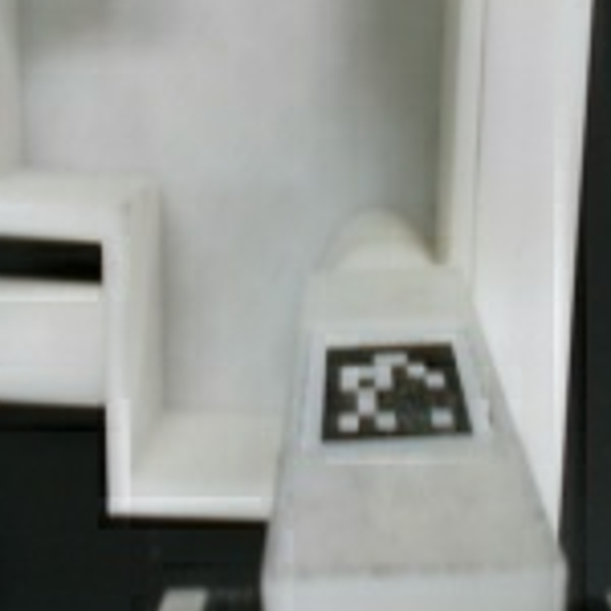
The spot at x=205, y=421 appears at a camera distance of 156 millimeters.
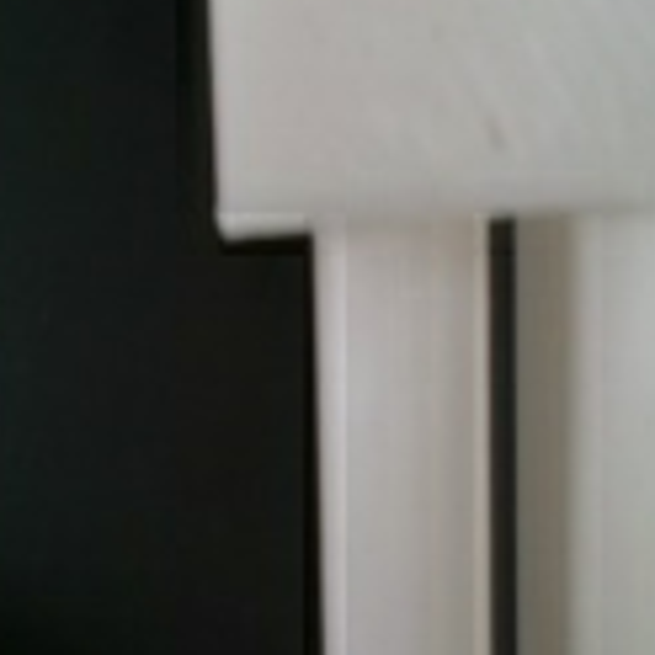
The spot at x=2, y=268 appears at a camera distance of 166 millimeters.
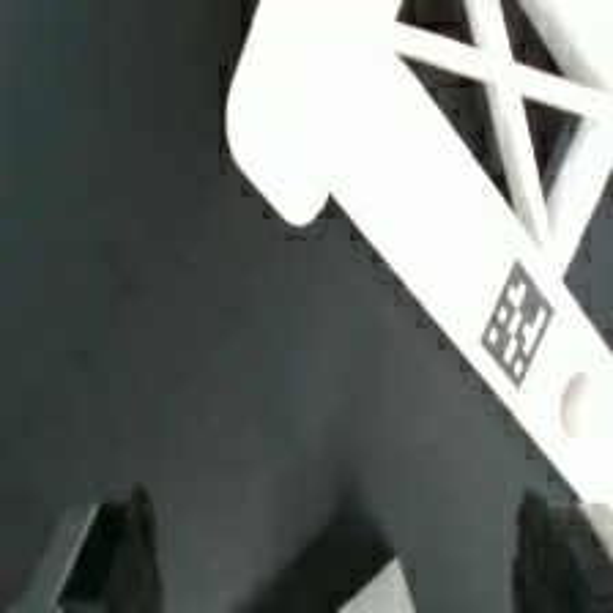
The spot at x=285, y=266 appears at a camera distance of 163 millimeters.
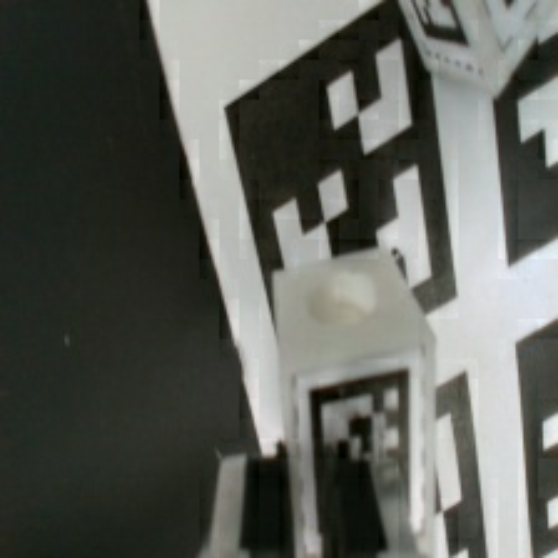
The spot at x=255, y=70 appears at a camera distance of 93 millimeters.
